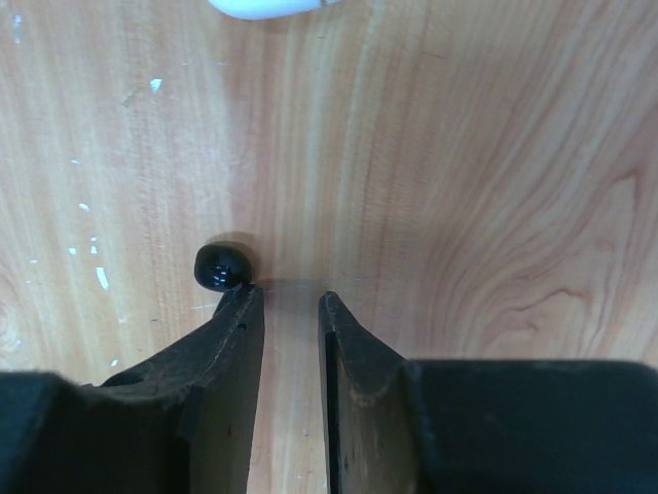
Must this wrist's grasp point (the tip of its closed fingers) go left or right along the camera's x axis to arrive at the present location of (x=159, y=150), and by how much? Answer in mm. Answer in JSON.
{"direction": "left", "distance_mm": 38}

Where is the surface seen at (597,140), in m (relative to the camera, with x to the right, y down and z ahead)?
(0.075, -0.030, 0.126)

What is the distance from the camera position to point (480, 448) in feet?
0.102

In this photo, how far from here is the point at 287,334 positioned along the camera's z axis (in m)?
0.159

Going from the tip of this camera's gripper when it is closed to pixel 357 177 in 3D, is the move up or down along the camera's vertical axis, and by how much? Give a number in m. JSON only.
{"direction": "up", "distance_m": 0.038}

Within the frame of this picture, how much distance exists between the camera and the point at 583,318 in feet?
0.499

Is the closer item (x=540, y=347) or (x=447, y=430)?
(x=447, y=430)

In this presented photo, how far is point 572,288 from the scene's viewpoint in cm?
14.7

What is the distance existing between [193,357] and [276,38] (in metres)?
0.084

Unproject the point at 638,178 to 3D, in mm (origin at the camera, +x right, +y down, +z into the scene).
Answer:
(89, -20, 131)

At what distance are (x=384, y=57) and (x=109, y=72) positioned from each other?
0.077 metres

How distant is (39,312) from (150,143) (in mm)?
83

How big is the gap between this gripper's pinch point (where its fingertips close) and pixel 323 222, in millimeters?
29

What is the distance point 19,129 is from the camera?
0.421 feet

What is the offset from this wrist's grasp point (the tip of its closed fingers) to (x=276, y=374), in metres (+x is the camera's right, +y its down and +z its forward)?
(-0.007, 0.031, 0.018)

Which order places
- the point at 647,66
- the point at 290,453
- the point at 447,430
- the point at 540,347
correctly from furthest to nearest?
the point at 290,453 → the point at 540,347 → the point at 647,66 → the point at 447,430

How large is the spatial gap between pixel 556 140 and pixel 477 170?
2.2 cm

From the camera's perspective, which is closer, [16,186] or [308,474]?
[16,186]

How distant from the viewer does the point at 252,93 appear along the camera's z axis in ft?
0.402

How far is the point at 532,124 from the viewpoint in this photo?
0.125 meters

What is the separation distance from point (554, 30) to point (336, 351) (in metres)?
0.098

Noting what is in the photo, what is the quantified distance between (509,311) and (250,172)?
97 millimetres

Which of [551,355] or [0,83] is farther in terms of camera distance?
[551,355]

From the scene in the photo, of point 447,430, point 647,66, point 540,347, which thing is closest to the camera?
point 447,430

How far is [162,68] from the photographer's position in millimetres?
120

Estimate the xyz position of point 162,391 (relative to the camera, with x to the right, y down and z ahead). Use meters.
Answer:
(-0.025, 0.022, 0.066)

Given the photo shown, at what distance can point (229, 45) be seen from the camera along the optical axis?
117mm
